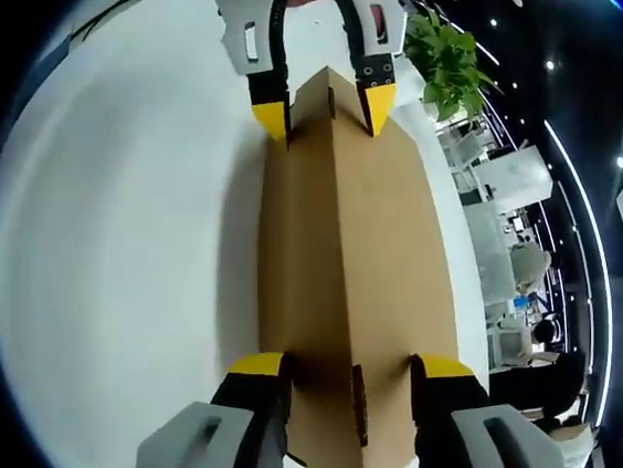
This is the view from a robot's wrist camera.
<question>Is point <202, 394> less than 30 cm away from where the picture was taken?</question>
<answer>yes</answer>
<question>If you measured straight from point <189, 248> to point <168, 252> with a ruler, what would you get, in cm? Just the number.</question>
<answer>1.7</answer>
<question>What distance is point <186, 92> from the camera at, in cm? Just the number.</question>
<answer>19.9</answer>
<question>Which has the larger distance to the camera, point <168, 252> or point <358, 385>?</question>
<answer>point <168, 252></answer>
